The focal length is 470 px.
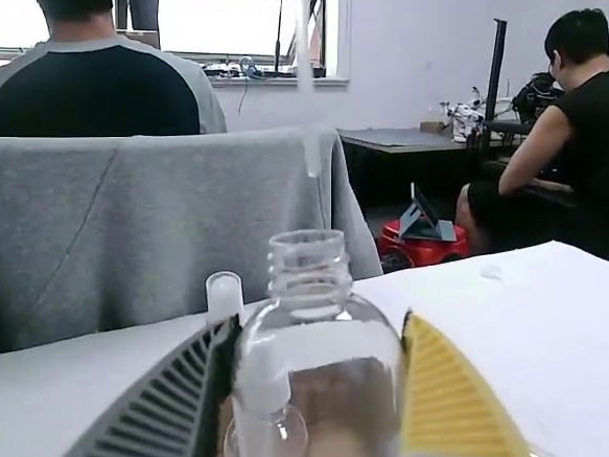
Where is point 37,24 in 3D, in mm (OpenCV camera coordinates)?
(-1066, -812, 1865)

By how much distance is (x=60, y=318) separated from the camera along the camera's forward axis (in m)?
0.471

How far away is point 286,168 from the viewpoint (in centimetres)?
54.2

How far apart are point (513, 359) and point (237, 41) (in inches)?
85.96

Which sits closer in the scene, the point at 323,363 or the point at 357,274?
the point at 323,363

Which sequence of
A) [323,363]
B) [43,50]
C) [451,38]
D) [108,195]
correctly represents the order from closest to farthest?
1. [323,363]
2. [108,195]
3. [43,50]
4. [451,38]

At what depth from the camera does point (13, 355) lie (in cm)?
43.2

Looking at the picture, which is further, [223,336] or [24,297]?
[24,297]

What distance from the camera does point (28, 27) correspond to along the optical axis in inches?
73.15

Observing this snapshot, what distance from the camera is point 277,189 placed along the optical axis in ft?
1.769

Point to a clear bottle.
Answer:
(319,344)

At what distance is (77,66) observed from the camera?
1.945ft

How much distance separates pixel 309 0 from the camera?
2.304 meters

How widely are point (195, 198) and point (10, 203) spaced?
170 millimetres

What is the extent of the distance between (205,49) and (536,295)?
6.757ft

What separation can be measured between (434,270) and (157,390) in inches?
22.10

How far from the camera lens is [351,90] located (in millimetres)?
2421

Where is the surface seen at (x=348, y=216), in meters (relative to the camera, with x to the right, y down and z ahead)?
(0.056, -0.015, 0.602)

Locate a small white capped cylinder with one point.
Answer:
(223,293)
